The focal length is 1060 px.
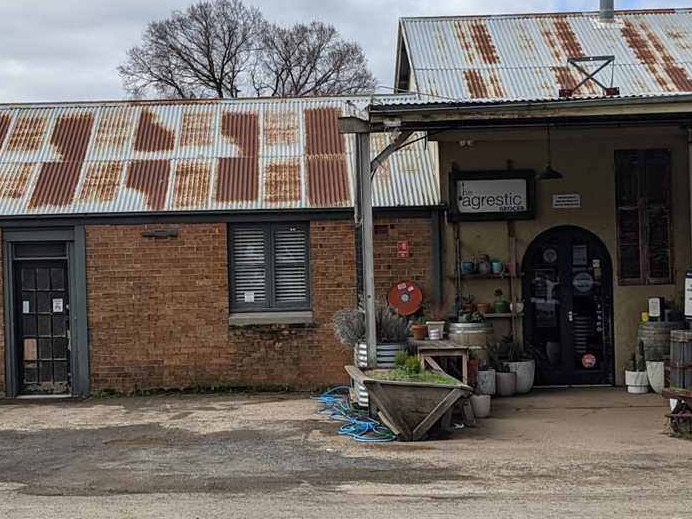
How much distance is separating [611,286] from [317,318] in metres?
4.48

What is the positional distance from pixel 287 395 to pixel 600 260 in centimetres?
518

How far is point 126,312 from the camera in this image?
52.9 ft

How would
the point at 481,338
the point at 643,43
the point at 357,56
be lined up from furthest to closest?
the point at 357,56 > the point at 643,43 > the point at 481,338

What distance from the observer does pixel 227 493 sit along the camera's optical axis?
9.09 meters

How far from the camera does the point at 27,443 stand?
39.7 feet

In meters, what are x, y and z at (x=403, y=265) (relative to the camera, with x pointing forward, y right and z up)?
(16.14, 0.87, -0.09)

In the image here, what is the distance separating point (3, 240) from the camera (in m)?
16.2

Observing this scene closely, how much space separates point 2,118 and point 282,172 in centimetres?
549

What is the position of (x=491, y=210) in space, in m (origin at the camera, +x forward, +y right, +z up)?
(16.08, 2.20, 0.74)

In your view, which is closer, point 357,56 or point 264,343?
point 264,343

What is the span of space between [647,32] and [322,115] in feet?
18.6

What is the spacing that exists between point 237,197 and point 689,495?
30.9ft

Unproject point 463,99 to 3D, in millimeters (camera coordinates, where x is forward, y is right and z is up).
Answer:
(15403, 1701, 2317)

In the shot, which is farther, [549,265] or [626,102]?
[549,265]

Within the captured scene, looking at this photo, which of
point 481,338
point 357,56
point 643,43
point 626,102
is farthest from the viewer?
point 357,56

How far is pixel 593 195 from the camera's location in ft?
53.0

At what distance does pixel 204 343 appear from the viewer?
16156 millimetres

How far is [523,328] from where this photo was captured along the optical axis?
16.1 meters

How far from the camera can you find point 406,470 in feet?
32.6

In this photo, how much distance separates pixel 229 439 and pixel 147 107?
28.5ft

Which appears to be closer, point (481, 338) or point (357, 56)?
point (481, 338)

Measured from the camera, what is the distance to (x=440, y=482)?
9.35 m
